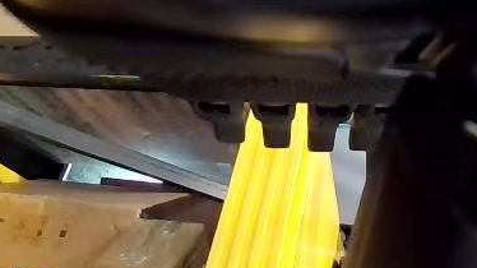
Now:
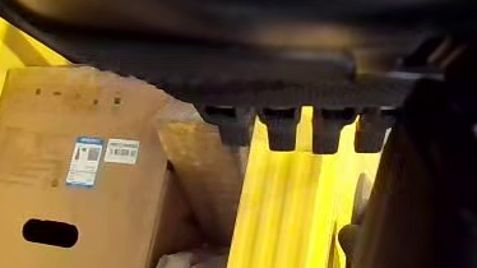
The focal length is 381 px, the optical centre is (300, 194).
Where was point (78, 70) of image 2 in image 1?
[27, 197]
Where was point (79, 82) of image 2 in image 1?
[26, 210]
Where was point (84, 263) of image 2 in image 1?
out of view
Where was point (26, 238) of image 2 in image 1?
out of view
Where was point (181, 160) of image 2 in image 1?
out of view
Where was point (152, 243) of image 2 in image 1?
out of view
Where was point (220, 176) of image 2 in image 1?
out of view
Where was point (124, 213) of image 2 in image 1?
out of view
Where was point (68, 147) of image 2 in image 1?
out of view
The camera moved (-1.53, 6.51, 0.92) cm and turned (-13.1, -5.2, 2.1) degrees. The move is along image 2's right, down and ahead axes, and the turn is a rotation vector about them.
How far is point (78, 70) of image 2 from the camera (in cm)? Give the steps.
Same point in image 1: (27, 197)
Lens distortion: small
Corrected for the turn = (27, 197) rotated by (13.1, 5.2, -2.1) degrees = (70, 120)
Shift in y = 120 - 70 = 50 px
Pixels from centre = 120 - 194 = -74 px
Depth = (focal length * move down - pixels from centre * move ahead) / shift = (381 * 6.51 - (-74) * 0.92) / 50 = (2480.31 - (-68.08)) / 50 = 2548.39 / 50 = 51.0 cm
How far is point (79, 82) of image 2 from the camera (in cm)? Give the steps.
Same point in image 1: (26, 210)
Lens distortion: small
Corrected for the turn = (26, 210) rotated by (13.1, 5.2, -2.1) degrees = (71, 133)
Shift in y = 133 - 82 = 51 px
Pixels from centre = 133 - 194 = -61 px
Depth = (focal length * move down - pixels from centre * move ahead) / shift = (381 * 6.51 - (-61) * 0.92) / 51 = (2480.31 - (-56.12)) / 51 = 2536.43 / 51 = 49.7 cm
